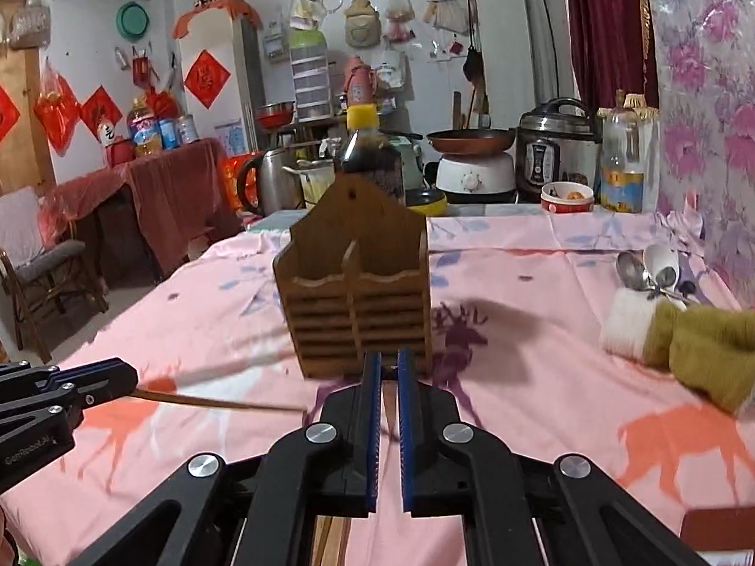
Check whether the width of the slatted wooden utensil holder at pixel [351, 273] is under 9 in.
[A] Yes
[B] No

A

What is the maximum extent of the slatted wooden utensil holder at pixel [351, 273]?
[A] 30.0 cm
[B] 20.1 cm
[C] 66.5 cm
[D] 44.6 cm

B

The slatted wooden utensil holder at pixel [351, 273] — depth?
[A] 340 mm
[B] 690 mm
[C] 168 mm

A

